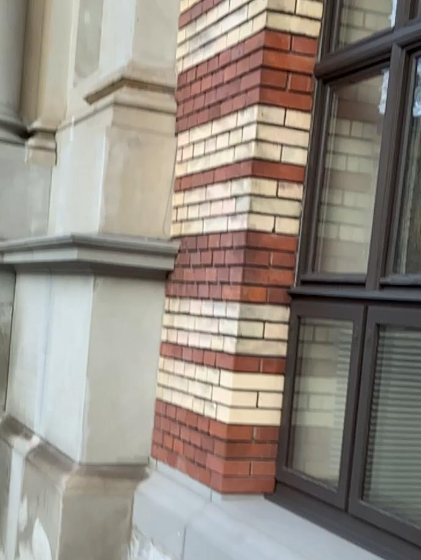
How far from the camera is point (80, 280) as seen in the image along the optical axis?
4657 mm

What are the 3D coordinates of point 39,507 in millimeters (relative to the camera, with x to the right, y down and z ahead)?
(-827, 1101, 4605)

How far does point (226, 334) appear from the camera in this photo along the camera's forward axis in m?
3.99

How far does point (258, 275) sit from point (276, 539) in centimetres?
109

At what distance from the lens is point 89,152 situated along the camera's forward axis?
4.86 meters

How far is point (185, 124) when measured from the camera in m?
4.46

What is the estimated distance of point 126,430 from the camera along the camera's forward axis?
4645mm

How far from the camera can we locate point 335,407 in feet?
13.2

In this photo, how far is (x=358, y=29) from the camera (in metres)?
3.96

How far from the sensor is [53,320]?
479 cm

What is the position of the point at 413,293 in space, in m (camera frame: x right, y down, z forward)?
(0.65, 0.05, 3.14)

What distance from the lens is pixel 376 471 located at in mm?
3768

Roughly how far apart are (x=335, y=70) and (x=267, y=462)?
1561mm

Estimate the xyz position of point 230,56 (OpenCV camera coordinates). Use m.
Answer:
(0.08, -0.93, 4.16)
